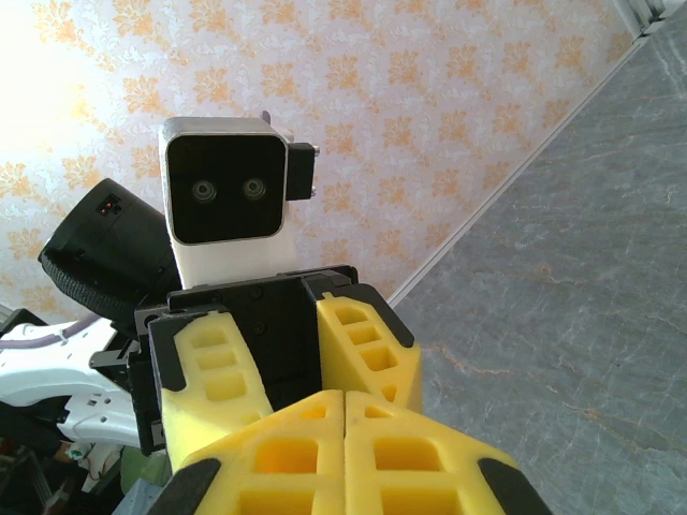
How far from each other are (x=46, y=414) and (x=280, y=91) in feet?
1.59

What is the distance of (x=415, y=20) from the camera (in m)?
0.61

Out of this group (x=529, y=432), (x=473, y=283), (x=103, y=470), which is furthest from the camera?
(x=103, y=470)

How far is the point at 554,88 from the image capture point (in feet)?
2.27

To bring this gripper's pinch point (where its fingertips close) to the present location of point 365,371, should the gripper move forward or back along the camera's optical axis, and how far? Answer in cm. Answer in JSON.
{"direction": "forward", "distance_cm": 3.1}

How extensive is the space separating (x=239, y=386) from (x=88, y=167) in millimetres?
607

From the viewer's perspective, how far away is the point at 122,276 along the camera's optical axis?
0.21m

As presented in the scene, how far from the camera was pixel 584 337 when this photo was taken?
0.40 metres

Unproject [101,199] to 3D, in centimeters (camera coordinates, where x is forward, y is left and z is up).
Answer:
(20.9, 12.4, 2.8)

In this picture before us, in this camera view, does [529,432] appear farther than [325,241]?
No

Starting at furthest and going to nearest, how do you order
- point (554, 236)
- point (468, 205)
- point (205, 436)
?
point (468, 205), point (554, 236), point (205, 436)

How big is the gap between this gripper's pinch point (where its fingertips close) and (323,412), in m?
0.01

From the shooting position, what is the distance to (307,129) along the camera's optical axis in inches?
25.11

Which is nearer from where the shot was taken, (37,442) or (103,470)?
(37,442)

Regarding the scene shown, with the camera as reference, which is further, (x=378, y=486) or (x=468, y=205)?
(x=468, y=205)

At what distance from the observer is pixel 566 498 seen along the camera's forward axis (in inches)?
12.80

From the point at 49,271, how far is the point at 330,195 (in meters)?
0.49

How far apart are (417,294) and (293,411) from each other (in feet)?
1.87

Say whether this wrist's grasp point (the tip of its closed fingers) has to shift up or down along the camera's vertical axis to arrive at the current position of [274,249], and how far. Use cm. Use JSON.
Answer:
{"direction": "up", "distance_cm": 3.7}

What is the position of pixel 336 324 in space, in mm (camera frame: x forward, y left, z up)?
(144, 4, -24)

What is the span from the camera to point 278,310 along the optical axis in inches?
6.68

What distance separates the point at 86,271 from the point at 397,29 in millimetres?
565

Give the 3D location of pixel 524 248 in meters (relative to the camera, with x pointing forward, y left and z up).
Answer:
(0.527, -0.222, 0.007)

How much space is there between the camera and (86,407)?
396 millimetres

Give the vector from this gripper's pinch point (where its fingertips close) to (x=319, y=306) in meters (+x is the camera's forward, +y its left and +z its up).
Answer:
(0.060, 0.011, 0.016)

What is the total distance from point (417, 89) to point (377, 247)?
0.865 ft

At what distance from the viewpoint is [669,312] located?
35.2 cm
